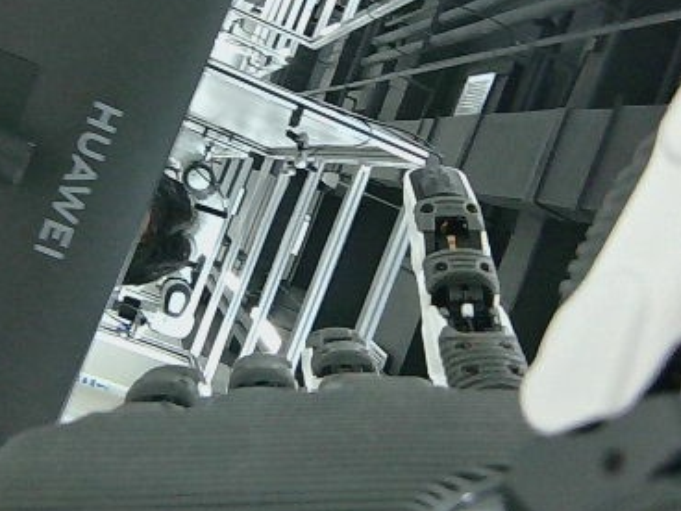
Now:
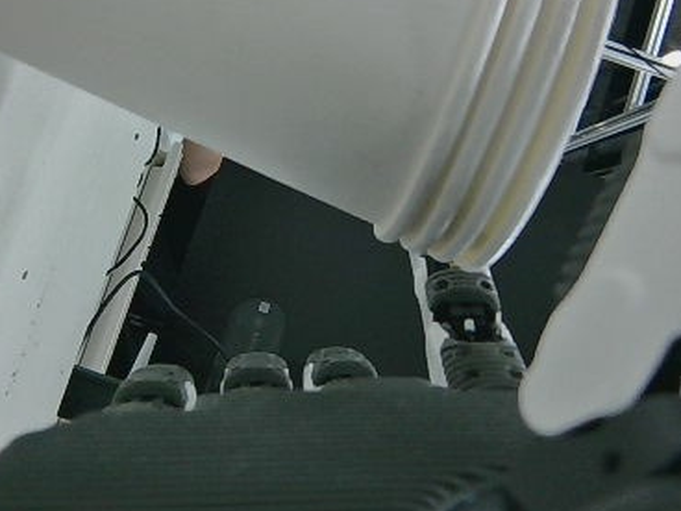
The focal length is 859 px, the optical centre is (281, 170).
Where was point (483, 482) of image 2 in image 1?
on the gripper
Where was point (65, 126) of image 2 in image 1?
out of view
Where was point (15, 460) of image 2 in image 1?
on the gripper
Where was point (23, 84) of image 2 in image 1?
out of view
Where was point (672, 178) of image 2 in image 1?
on the gripper
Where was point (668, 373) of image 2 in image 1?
on the gripper
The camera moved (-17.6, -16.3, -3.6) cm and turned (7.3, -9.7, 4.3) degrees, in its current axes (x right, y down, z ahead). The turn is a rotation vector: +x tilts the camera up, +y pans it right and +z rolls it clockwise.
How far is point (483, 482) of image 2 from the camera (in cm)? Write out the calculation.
Same point in image 1: it moves with the camera, so can't triangulate
Depth ≈ 8.0 cm
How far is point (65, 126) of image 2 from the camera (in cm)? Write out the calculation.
Same point in image 1: out of view, so can't triangulate
Depth ≈ 30.2 cm
